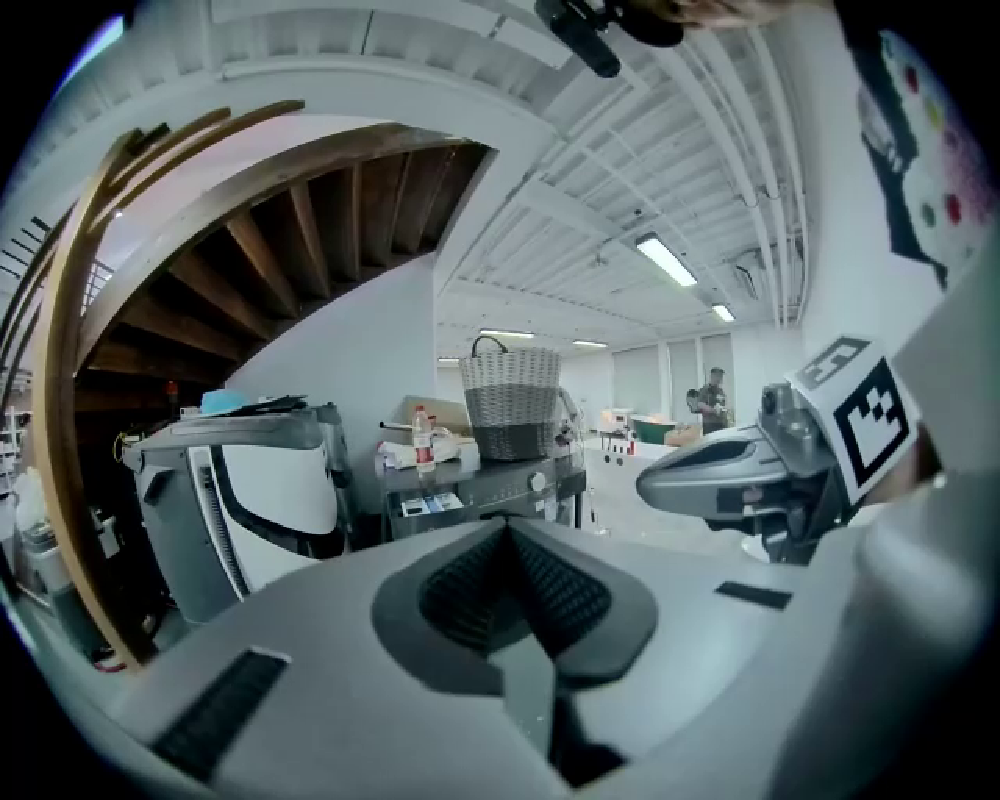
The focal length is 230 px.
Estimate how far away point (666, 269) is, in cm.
180.7
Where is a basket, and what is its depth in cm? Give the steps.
Location: (511, 388)
Opposite edges: (465, 396), (555, 403)
Size in pixels = √((555 - 465)² + (403 - 396)²) = 90 px
Physical size ≈ 35.3 cm
Depth = focal length × physical size / size in pixels = 230 × 35.3 / 90 = 90.2 cm
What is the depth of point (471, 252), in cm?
189.5
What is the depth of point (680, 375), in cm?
473.3
